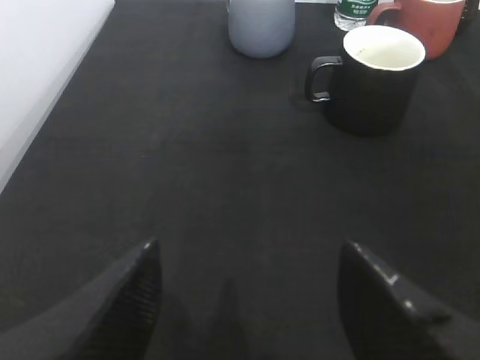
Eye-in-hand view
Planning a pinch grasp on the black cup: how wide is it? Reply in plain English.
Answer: The black cup: about 103 mm.
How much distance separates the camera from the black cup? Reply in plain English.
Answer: It's 370 mm away.
